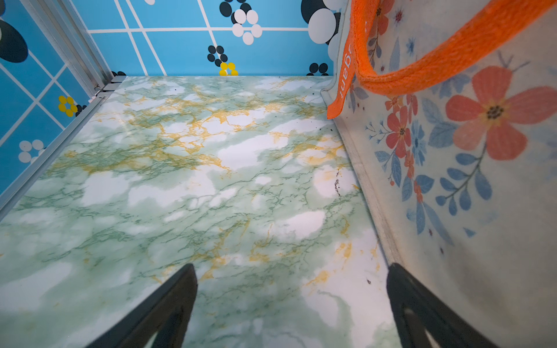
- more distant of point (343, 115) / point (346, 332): Point (343, 115).
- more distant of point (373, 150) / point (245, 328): Point (373, 150).
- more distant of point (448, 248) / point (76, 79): Point (76, 79).
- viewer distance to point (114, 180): 0.208m.
